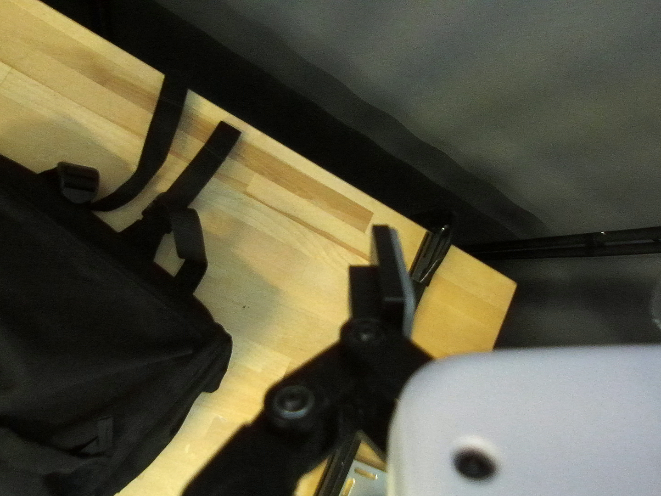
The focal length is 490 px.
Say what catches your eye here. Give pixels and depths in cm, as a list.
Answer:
- backpack (23, 303): 37.5 cm

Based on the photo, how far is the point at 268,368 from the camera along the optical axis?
1.761 feet

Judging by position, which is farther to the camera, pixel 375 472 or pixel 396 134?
pixel 396 134

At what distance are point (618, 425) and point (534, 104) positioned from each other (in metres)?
0.528

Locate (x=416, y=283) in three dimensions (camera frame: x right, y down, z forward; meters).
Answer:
(0.106, 0.044, 0.590)

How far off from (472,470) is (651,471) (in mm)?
22

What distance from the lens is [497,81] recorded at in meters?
0.521

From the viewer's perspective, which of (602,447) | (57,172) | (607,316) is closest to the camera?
(602,447)

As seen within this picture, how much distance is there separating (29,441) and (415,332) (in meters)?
0.406

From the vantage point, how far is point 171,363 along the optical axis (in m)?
0.400

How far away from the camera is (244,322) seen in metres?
0.530

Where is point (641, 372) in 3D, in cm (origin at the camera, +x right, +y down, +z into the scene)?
(4.8, 1.9, 7.5)

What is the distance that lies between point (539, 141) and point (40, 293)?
546 millimetres

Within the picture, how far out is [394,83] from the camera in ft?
2.007

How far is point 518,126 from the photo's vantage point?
1.876ft

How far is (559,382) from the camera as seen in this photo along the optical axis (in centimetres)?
7.3

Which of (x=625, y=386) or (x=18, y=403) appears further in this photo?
(x=18, y=403)

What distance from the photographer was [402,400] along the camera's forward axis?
0.249 feet
